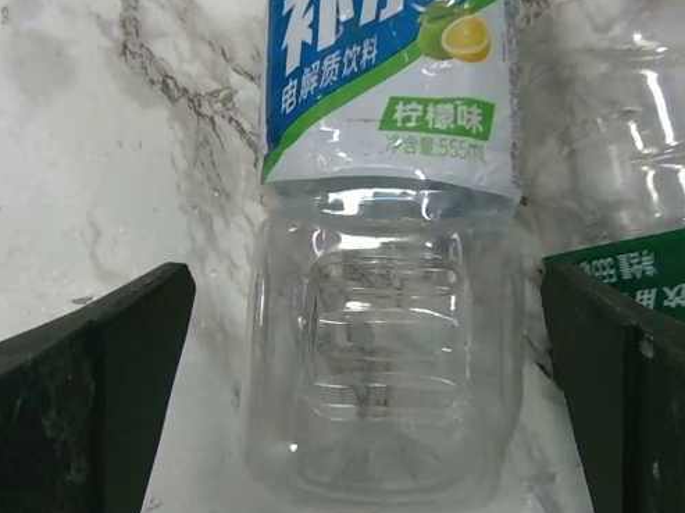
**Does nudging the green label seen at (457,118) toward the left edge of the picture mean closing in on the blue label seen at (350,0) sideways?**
yes

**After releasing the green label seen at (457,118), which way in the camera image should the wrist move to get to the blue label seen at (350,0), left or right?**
left

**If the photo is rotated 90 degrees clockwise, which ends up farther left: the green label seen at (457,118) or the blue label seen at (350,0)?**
the green label

